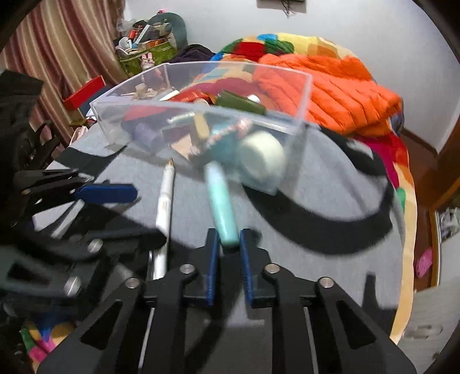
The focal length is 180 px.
Prompt: Between the orange jacket and the white pen, which is nearer the lens?
Response: The white pen is closest.

Prompt: Determine the physical width of the mint-green tube.
Response: It measures about 1.6cm.

Prompt: Where along the depth axis is the mint-green tube, counting from the camera?
Response: The camera is 13.0cm from the mint-green tube.

